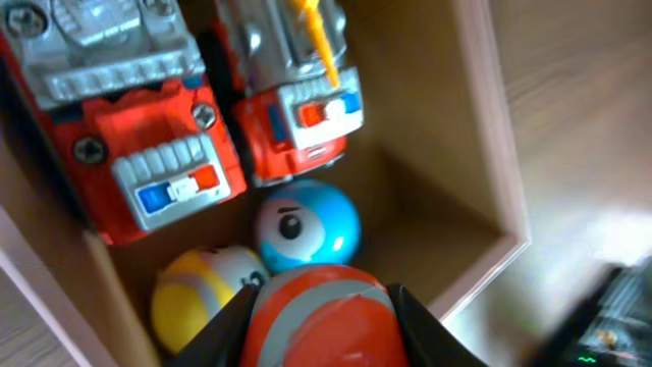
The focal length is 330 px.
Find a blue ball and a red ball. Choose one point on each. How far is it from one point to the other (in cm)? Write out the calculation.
Blue ball: at (309, 220), depth ≈ 18.6 cm
Red ball: at (324, 324), depth ≈ 7.0 cm
Offset across the image ≈ 1.3 cm
Depth offset = 18.6 − 7.0 = 11.6 cm
Straight-line distance = √(offset across the image² + depth offset²) = √(1.3² + 11.6²) = 11.7 cm
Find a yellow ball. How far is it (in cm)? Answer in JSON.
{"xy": [202, 279], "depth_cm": 16.2}
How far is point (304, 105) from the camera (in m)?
0.141
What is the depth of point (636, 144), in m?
0.476
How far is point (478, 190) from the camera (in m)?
0.194
